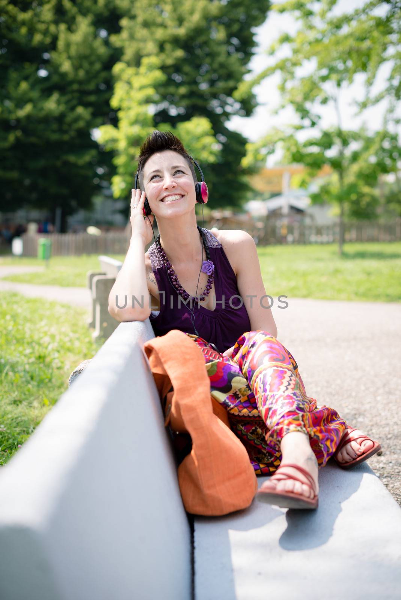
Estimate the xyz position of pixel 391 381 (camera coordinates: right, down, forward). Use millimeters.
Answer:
(1788, 763, 4898)

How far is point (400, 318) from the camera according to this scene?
26.0 ft

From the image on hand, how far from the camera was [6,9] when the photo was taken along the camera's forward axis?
28.9 metres

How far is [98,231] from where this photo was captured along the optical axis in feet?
93.6

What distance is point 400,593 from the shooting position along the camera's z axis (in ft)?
4.32

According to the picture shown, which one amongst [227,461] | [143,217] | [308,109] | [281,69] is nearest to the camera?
[227,461]

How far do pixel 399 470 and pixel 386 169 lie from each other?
16.7 metres

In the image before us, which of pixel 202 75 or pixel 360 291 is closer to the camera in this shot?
pixel 360 291

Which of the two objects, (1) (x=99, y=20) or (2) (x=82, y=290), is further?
(1) (x=99, y=20)

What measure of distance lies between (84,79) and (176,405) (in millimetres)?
30385

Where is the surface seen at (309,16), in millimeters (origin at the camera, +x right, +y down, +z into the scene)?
(3397, -8804, 16266)

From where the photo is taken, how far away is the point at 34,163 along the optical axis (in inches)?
1102

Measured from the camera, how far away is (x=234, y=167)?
30609 millimetres

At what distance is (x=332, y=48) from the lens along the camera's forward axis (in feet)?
36.6

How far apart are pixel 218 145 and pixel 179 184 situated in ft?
95.5

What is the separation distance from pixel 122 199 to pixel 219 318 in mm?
32810

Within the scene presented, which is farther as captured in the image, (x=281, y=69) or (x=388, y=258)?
(x=388, y=258)

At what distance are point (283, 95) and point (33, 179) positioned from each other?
16516 mm

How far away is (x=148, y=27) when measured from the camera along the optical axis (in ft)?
98.4

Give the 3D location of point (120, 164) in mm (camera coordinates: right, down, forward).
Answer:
(-3253, -5508, 21266)

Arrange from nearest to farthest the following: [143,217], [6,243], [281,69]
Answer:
[143,217]
[281,69]
[6,243]

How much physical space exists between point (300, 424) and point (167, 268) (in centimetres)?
130

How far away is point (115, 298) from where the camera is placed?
2393mm
